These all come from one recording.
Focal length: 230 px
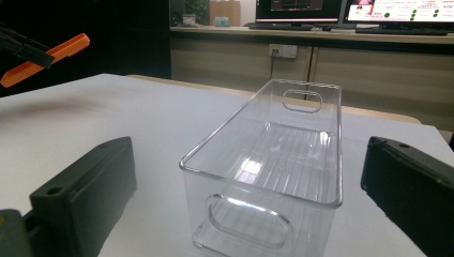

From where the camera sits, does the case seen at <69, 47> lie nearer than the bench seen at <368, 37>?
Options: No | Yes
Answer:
Yes
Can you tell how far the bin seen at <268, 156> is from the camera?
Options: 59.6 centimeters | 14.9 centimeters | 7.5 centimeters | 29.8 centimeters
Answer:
29.8 centimeters
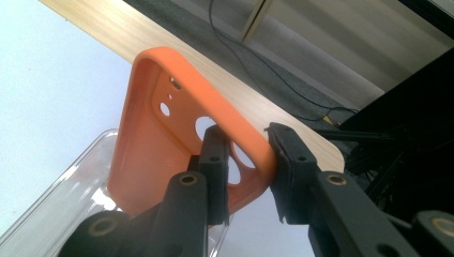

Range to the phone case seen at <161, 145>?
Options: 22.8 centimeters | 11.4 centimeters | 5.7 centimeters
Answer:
11.4 centimeters
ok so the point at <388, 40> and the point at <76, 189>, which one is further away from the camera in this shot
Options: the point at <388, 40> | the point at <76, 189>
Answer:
the point at <388, 40>
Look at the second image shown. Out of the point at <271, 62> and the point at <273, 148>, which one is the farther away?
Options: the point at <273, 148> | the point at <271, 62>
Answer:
the point at <271, 62>
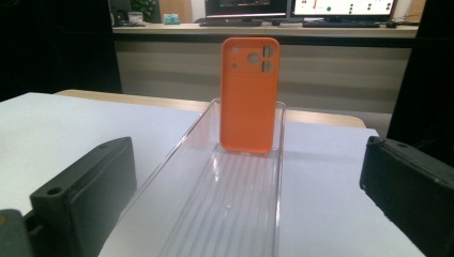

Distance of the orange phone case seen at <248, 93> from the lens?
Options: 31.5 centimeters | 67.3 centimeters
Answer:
31.5 centimeters
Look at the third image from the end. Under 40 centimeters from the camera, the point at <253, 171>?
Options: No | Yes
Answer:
Yes
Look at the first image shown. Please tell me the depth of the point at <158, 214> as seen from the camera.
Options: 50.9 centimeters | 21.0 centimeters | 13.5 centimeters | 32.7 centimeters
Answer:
21.0 centimeters
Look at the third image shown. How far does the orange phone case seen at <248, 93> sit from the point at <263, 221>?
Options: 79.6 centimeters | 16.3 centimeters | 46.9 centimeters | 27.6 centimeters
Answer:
16.3 centimeters
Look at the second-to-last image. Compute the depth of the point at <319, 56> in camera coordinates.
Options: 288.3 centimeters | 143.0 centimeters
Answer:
143.0 centimeters
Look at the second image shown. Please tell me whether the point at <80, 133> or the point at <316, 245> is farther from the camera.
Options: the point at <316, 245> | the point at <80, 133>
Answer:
the point at <80, 133>
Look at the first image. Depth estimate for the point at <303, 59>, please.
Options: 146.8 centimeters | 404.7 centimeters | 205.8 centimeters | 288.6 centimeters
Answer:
146.8 centimeters
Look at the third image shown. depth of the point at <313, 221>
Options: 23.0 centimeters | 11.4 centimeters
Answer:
23.0 centimeters
